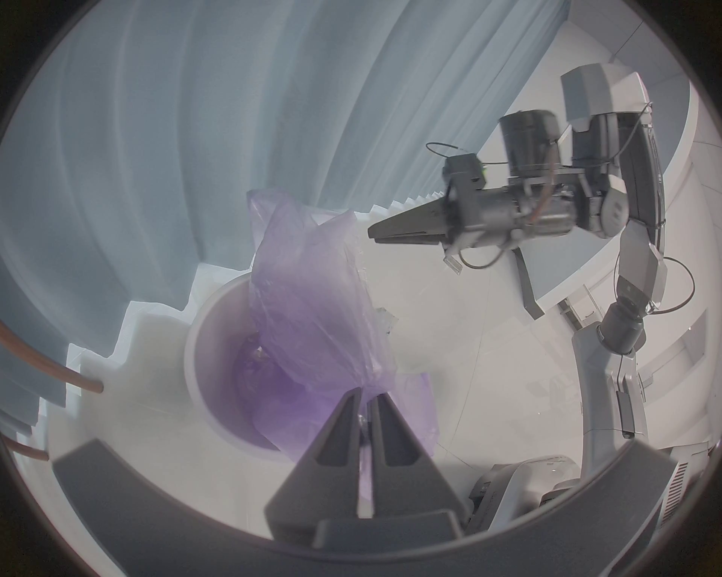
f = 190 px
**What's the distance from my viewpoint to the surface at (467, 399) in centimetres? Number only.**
52

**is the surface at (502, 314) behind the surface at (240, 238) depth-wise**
Yes

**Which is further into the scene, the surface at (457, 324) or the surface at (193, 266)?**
surface at (457, 324)

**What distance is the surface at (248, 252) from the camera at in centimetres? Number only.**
42

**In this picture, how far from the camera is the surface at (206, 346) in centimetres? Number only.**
18

